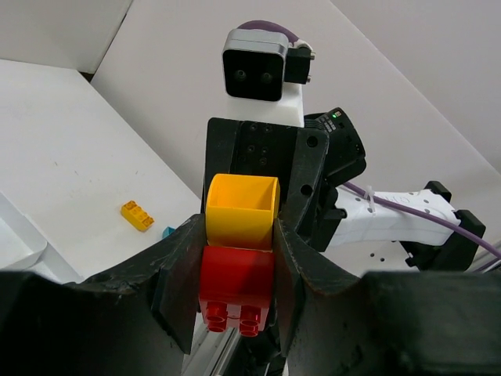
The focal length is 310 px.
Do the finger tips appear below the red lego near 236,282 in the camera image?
No.

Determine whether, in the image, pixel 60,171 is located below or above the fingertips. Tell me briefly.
In the image, pixel 60,171 is above the fingertips.

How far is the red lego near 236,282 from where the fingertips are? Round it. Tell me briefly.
My estimate: 3 cm.

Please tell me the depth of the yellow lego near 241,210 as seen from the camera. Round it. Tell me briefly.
It's 14 cm away.

